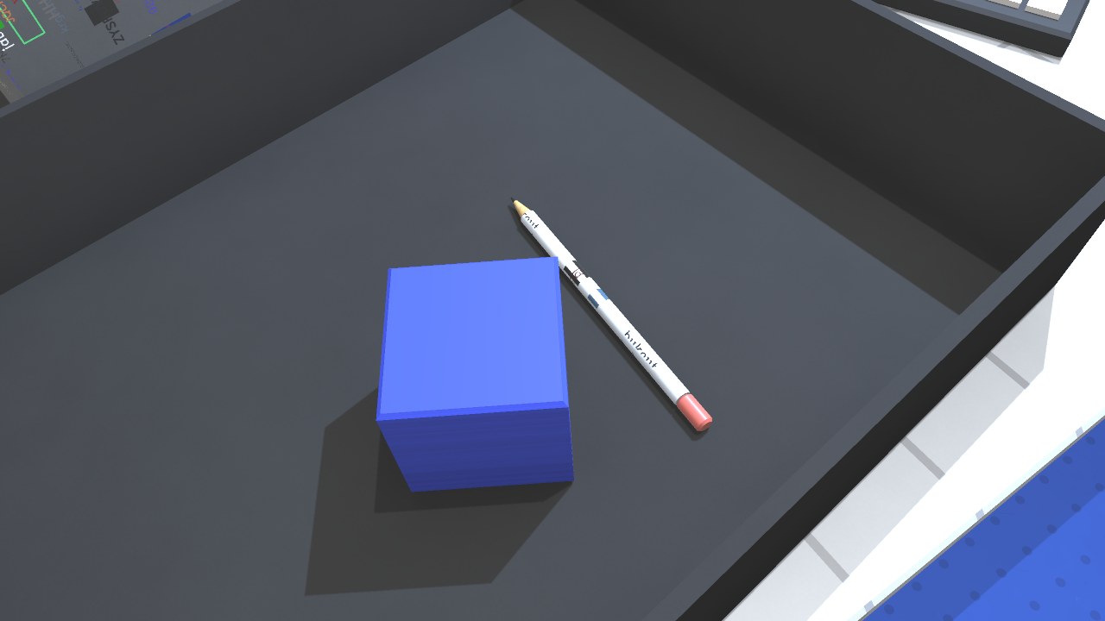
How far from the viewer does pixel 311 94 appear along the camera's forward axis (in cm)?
39.6

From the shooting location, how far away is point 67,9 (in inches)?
13.35

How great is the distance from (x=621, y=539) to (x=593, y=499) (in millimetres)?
17

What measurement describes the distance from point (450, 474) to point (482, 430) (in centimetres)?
3.4

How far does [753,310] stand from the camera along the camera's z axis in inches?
12.91

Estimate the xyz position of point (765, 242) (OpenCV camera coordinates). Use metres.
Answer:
(0.090, -0.029, 0.347)

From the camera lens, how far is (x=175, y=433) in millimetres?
310

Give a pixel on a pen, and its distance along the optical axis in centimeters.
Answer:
(616,321), 32.0 centimeters

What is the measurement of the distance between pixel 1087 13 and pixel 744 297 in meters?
0.266

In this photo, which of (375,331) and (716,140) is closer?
(375,331)

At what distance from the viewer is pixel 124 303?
347 mm

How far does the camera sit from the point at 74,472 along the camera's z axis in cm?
30.3

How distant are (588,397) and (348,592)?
108mm

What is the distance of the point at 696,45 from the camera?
0.407 meters

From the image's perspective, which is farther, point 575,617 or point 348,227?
point 348,227

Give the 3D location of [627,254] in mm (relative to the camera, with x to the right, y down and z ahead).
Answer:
(31, -24, 347)

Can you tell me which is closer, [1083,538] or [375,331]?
[375,331]

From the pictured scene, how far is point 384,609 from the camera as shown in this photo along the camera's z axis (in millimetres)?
269
